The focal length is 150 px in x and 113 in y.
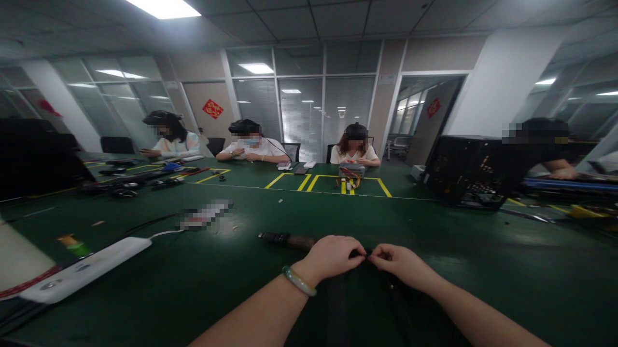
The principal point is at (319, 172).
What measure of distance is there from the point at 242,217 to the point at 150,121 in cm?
163.7

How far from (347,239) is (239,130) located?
1.235 meters

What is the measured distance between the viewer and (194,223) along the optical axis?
463 mm

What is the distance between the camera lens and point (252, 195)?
67.6 centimetres

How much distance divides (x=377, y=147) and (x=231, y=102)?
3.191 meters

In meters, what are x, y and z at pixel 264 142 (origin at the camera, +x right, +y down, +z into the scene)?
(-0.482, -0.351, 1.310)

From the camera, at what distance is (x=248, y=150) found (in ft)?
4.156

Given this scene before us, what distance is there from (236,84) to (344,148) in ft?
9.921

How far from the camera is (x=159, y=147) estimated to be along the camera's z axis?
5.474ft

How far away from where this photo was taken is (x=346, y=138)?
1.225 m

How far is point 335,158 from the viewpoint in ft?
4.667

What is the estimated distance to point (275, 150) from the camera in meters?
1.286

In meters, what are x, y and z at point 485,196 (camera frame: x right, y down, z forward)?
(0.666, 0.131, 0.600)

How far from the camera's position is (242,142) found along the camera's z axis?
116.7 cm

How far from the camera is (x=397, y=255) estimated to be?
1.010 feet

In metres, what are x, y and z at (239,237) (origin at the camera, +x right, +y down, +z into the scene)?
(-0.227, 0.244, 0.421)

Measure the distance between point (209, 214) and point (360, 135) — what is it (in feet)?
3.712
